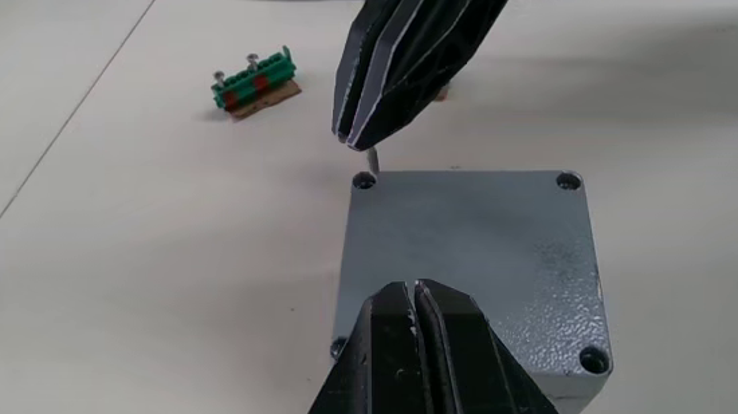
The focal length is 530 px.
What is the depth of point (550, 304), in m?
0.141
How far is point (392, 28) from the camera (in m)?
0.140
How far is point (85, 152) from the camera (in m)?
0.301
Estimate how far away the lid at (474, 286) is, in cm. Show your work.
Actual span ≈ 7.1 cm
Edge pixels: (339, 271), (603, 301)
Span in the image = sqrt((603 - 339)^2 + (301 - 271)^2) = 266 px
Distance from the camera = focal length * actual span / span in the image = 530 * 7.1 / 266 = 14.1 cm
